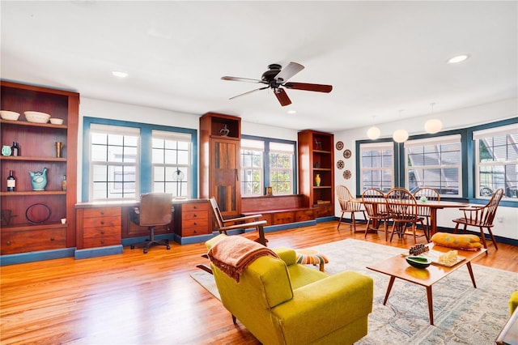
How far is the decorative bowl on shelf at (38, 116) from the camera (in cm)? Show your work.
Edge pixels: (23, 113), (50, 117)
Actual span: about 40.2 cm
Span in pixels = sqrt((50 - 23)^2 + (117 - 113)^2) = 27 px
Focal length: about 250 px
Distance from the camera = focal length * actual span / span in pixels = 250 * 40.2 / 27 = 372.2 cm
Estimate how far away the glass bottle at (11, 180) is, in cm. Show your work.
Edge pixels: (11, 170), (11, 191)
Actual span: about 31.4 cm
Span in pixels = 191 - 170 = 21 px
Distance from the camera = focal length * actual span / span in pixels = 250 * 31.4 / 21 = 373.8 cm
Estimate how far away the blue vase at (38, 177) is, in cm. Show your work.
Edge pixels: (43, 167), (43, 190)
Actual span: about 35.6 cm
Span in pixels = 190 - 167 = 23 px
Distance from the camera = focal length * actual span / span in pixels = 250 * 35.6 / 23 = 387.0 cm
